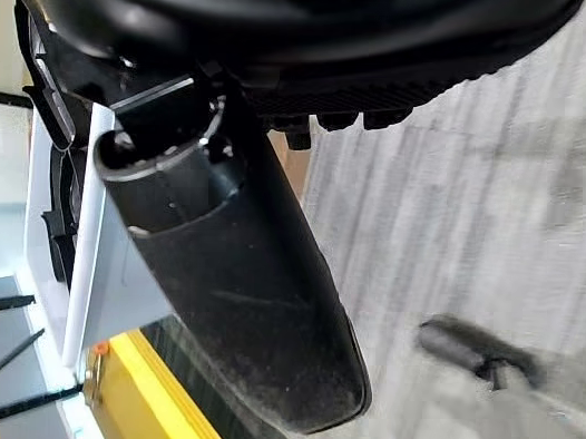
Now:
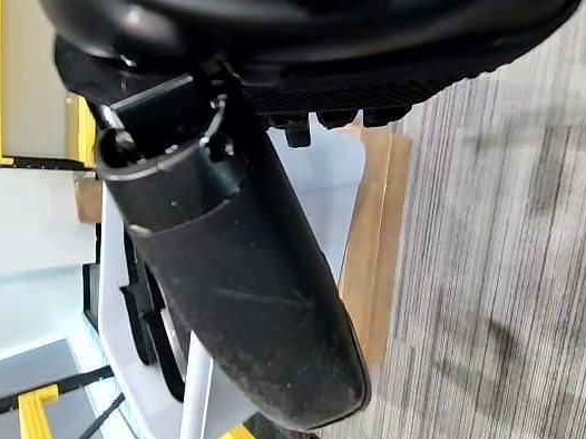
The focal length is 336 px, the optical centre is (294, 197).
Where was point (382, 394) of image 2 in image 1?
hidden
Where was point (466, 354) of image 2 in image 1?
hidden
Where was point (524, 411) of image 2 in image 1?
hidden
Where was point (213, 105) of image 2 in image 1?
on the gripper
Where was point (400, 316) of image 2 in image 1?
hidden
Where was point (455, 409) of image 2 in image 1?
hidden
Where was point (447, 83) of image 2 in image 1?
on the gripper
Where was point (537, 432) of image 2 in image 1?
hidden
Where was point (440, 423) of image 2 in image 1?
hidden
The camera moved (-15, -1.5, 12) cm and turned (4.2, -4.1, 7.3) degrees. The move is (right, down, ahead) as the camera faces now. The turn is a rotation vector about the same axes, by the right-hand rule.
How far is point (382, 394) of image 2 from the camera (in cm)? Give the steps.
Same point in image 1: hidden, so can't triangulate
Depth by eye ≈ 80.1 cm
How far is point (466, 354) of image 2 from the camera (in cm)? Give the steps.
Same point in image 1: hidden, so can't triangulate
Depth by eye ≈ 65.6 cm
